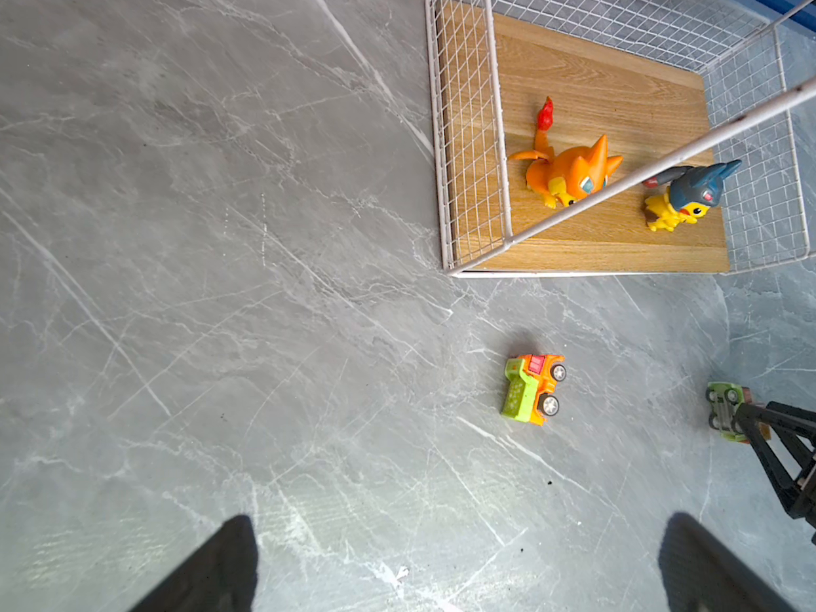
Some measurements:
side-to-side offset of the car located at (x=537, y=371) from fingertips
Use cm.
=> For the car located at (x=537, y=371): 5.4 centimetres right.
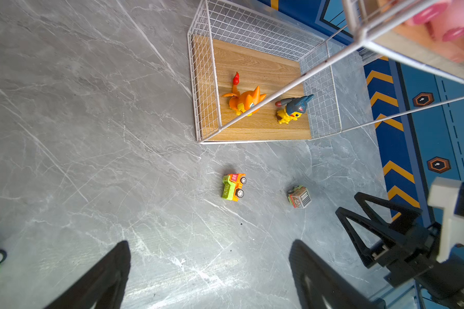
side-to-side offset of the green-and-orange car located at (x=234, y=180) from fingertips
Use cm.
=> For the green-and-orange car located at (x=234, y=180): 4.2 centimetres right.
